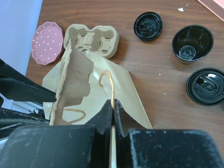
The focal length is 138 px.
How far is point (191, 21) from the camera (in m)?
0.422
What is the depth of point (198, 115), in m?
0.401
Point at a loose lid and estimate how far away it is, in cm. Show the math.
Location: (147, 25)
Edge pixels: (133, 26), (162, 26)
Size in the image = 162 - 133 = 29 px
Actual size ~ 8.9 cm
Distance from the camera = focal length * actual size / size in the image = 138 * 8.9 / 29 = 42.4 cm
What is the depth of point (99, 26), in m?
0.460
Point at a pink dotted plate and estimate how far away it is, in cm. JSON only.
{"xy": [47, 42], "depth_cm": 63.1}
